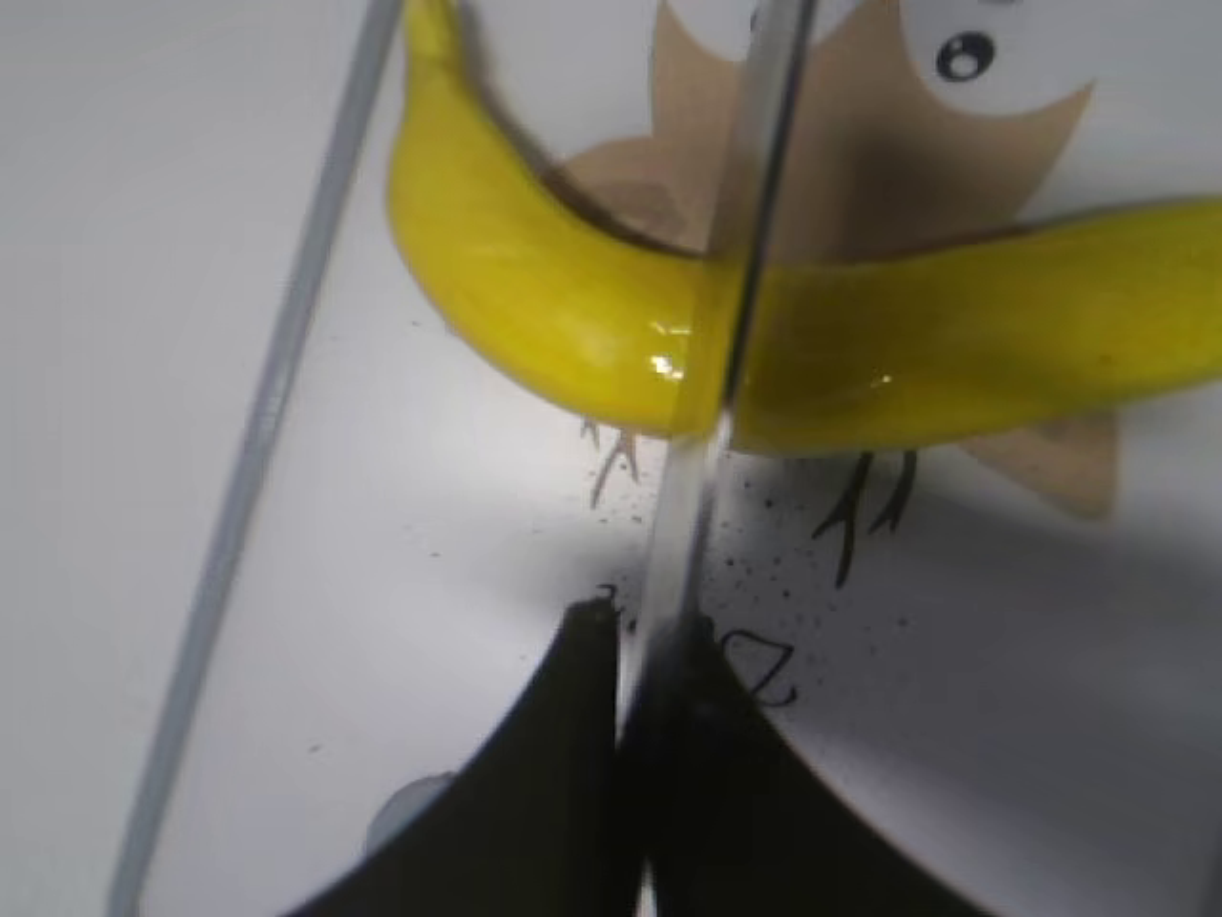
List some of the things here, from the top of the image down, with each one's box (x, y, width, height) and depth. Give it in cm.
yellow banana: [388, 0, 834, 453], 15.1 cm
thin gray strip: [107, 0, 294, 917], 21.4 cm

